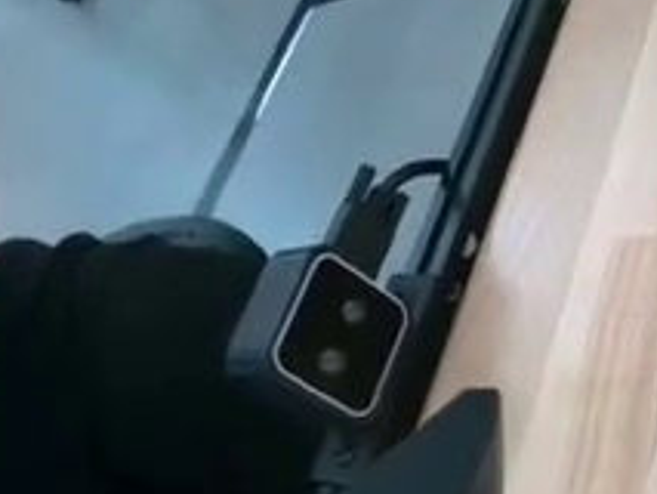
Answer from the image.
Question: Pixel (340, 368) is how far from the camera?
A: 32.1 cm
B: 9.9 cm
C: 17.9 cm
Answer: A

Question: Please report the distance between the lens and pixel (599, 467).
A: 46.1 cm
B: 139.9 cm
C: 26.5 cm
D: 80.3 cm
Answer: C

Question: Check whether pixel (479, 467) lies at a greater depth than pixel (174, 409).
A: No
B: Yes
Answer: A

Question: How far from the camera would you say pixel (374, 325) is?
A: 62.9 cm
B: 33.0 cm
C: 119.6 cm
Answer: B

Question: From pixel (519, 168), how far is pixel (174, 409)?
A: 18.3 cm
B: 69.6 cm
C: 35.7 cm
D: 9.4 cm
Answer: C

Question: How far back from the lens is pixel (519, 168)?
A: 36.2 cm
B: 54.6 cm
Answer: A

